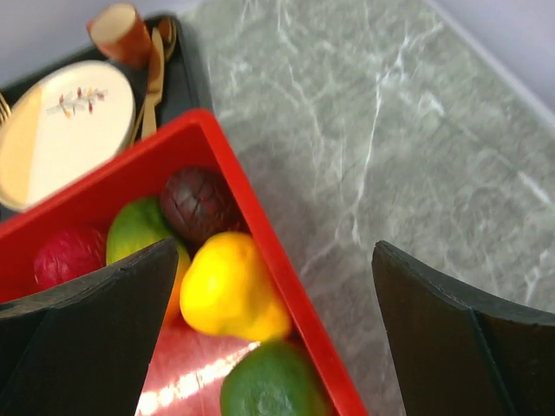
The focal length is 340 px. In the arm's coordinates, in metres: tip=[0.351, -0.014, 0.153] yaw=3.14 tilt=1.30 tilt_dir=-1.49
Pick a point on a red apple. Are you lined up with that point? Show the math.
Red apple: at (74, 253)
Where the gripper would land if lowered straight down: (327, 296)
Offset right in the image ≈ -0.197 m
Offset up in the image ≈ 0.033 m
Image right, in the arm's axes = (cos(yaw), sin(yaw)) = (cos(3.14), sin(3.14)) = (-1.000, 0.002)
Image up, in the arm's axes = (-sin(yaw), cos(yaw)) = (-0.002, -1.000)
Move = offset right · image right + offset up · image up = -0.197 · (-1.000, 0.002) + 0.033 · (-0.002, -1.000) = (0.197, -0.033) m
Goal = tip + move = (0.351, -0.014) + (0.197, -0.033) = (0.548, -0.047) m
Distance to move = √(0.197² + (-0.033)²) = 0.200 m
Lined up (within 0.02 m)? 0.200 ≥ 0.02, so no
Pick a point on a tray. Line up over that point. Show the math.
Tray: at (192, 361)
Where the gripper would land if lowered straight down: (327, 296)
Offset right in the image ≈ -0.113 m
Offset up in the image ≈ -0.049 m
Image right, in the arm's axes = (cos(yaw), sin(yaw)) = (cos(3.14), sin(3.14)) = (-1.000, 0.002)
Image up, in the arm's axes = (-sin(yaw), cos(yaw)) = (-0.002, -1.000)
Move = offset right · image right + offset up · image up = -0.113 · (-1.000, 0.002) + (-0.049) · (-0.002, -1.000) = (0.113, 0.049) m
Goal = tip + move = (0.351, -0.014) + (0.113, 0.049) = (0.464, 0.035) m
Distance to move = √(0.113² + 0.049²) = 0.123 m
Lined up before the move (within 0.02 m)? 0.123 ≥ 0.02, so no
